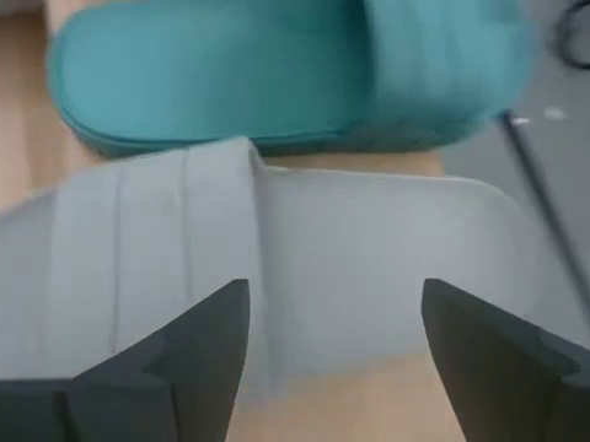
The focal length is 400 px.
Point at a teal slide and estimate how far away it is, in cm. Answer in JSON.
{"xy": [314, 75], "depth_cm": 20.2}
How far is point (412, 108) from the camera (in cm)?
18.9
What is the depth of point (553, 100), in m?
1.606
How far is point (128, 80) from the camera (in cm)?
18.3
